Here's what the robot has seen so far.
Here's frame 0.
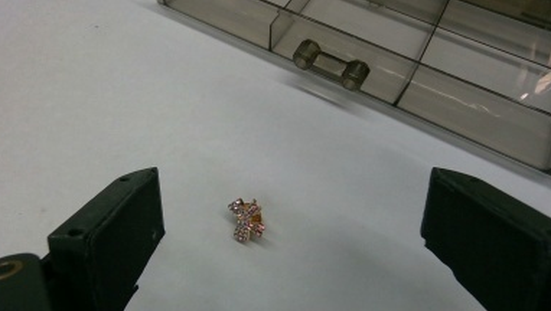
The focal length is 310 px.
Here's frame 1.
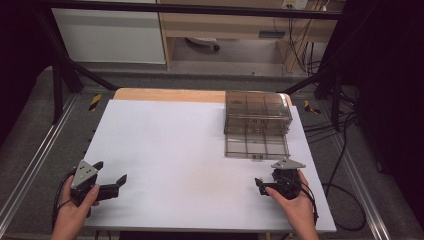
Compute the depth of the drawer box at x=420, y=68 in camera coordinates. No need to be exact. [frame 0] About 13 centimeters.
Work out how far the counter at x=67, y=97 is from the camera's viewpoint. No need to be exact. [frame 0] About 15 centimeters.
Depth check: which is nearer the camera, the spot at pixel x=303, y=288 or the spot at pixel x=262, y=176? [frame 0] The spot at pixel x=303, y=288.
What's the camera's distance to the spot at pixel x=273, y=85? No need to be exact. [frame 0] About 16 centimeters.
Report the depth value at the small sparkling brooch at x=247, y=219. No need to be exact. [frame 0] About 12 centimeters.
